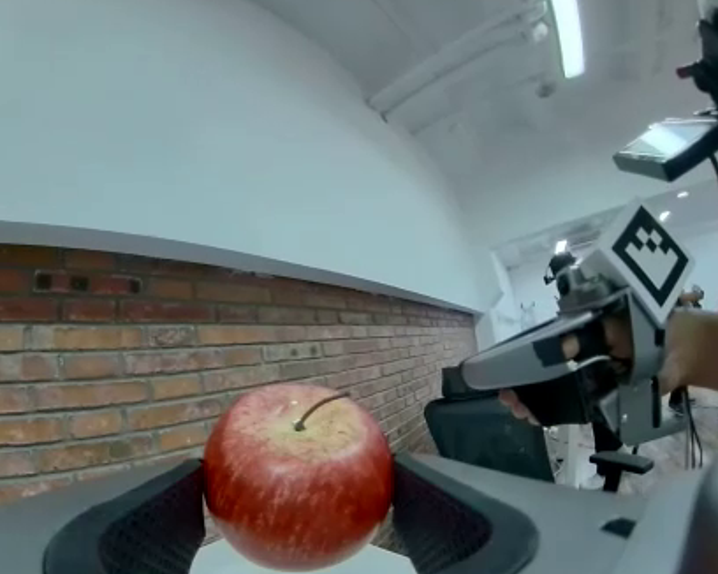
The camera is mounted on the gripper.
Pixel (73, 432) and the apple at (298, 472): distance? 558 mm.
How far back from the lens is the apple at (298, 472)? 61 mm.
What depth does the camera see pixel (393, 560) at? 349 mm.
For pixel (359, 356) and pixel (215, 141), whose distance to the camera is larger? Pixel (359, 356).
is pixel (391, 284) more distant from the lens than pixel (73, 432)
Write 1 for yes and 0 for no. 1
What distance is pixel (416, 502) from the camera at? 66 mm.
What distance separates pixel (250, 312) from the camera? 679 mm.
